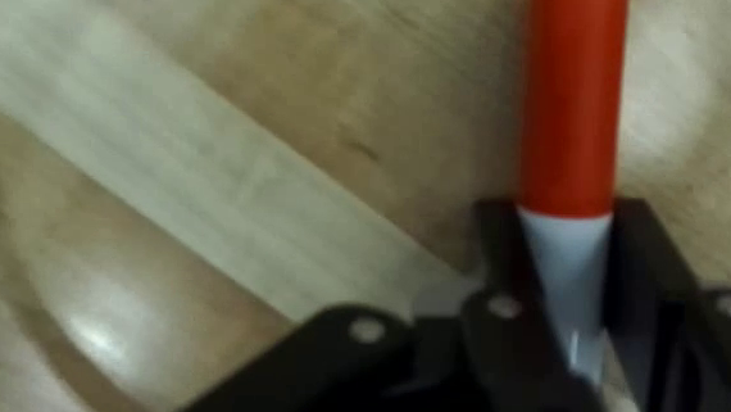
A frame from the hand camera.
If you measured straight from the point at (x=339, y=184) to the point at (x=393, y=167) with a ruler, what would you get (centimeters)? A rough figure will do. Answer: 1 centimeter.
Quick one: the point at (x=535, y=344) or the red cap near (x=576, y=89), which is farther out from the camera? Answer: The red cap near (x=576, y=89).
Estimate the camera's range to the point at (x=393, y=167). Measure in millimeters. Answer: 173 millimeters.
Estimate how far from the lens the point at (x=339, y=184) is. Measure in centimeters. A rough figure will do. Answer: 17 centimeters.
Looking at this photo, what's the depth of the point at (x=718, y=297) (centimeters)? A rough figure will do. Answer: 13 centimeters.
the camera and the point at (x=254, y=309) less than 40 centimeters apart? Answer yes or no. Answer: Yes.
